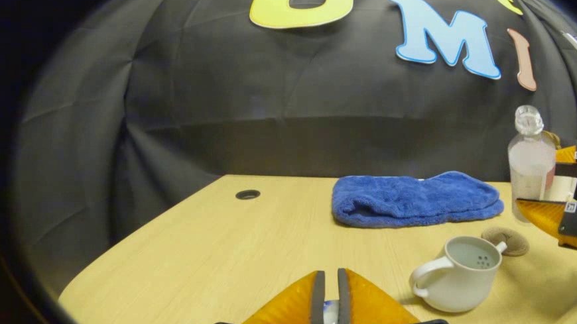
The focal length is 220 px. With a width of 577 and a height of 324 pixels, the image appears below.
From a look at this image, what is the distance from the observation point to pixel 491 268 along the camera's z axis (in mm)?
100

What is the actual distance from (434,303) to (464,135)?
56.3cm

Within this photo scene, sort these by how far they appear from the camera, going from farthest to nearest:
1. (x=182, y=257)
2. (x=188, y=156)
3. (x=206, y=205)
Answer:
(x=188, y=156) > (x=206, y=205) > (x=182, y=257)

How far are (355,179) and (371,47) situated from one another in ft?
1.365

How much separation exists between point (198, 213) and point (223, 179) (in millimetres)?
231

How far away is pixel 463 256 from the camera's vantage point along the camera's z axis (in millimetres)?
137

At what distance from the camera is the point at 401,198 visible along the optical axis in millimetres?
336

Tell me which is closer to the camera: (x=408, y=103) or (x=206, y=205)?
(x=206, y=205)

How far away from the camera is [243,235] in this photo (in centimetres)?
31.1

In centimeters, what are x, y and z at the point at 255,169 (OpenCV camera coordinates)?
(-10.1, 2.5, 62.8)

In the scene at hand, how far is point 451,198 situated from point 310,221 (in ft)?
0.919

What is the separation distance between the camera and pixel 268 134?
22.96 inches

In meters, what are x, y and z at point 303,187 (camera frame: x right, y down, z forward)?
(0.037, 0.071, 0.523)

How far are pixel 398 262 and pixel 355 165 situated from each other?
0.370 metres

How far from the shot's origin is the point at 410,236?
267mm

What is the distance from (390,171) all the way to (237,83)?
511mm

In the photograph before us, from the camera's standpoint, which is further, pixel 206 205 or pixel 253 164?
pixel 253 164

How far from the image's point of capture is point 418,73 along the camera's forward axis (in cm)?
45.9

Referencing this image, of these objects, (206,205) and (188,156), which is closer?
(206,205)

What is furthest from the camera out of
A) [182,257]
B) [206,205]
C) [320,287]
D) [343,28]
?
[343,28]

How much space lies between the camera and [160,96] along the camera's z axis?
0.576 meters

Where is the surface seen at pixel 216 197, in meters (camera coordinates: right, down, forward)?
(-0.175, 0.090, 0.483)

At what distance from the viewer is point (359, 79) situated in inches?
19.76
